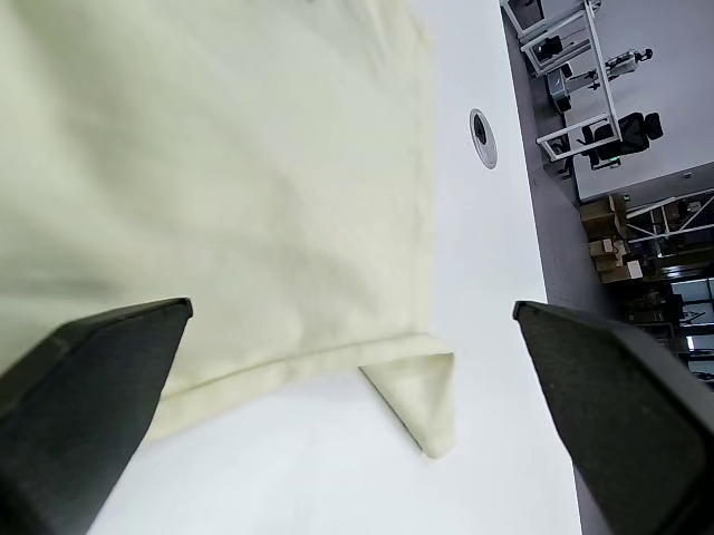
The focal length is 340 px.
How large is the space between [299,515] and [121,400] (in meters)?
0.09

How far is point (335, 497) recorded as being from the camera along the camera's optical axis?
5.75 inches

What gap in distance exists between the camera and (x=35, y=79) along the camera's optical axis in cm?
9.0

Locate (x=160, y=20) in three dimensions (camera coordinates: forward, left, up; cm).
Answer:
(11.9, 6.9, 9.5)

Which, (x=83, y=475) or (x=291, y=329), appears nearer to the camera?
(x=83, y=475)

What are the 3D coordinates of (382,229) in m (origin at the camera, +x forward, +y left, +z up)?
(0.199, -0.016, 0.034)

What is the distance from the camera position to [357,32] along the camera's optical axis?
214 millimetres

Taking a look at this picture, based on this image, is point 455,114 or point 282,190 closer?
point 282,190

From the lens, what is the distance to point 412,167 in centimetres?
23.8

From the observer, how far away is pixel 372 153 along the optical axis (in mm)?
204

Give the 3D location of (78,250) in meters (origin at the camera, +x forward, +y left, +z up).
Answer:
(0.093, 0.076, 0.010)

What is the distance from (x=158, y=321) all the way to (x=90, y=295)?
0.108 ft

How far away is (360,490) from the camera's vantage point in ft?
0.52

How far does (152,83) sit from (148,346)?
92mm

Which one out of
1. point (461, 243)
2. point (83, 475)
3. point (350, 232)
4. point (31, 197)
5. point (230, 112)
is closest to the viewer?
point (83, 475)

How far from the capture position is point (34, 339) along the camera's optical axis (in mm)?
85

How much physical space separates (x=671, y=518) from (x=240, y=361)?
0.385 ft

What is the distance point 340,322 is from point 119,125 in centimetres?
11.0

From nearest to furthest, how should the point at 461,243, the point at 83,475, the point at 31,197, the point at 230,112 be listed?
the point at 83,475 → the point at 31,197 → the point at 230,112 → the point at 461,243

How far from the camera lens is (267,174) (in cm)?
14.2

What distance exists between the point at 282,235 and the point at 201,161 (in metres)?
0.04

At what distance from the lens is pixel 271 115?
0.491ft
